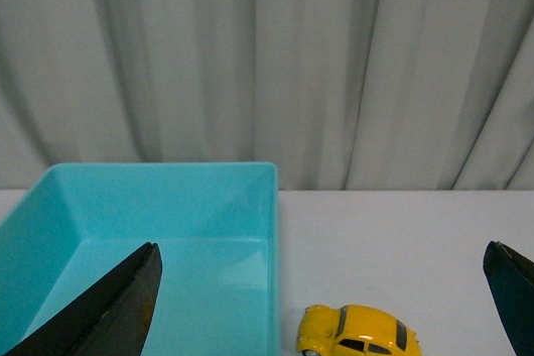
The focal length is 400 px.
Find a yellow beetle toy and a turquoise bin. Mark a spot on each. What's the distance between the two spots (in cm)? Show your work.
Yellow beetle toy: at (362, 340), depth ≈ 32.7 cm
Turquoise bin: at (274, 246), depth ≈ 32.4 cm
Offset in the image plane ≈ 10.6 cm
Depth offset = 32.7 − 32.4 = 0.3 cm
Distance = √(offset in the image plane² + depth offset²) = √(10.6² + 0.3²) = 10.6 cm
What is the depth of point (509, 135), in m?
0.525
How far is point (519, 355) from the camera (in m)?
0.089
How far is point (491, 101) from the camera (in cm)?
51.2
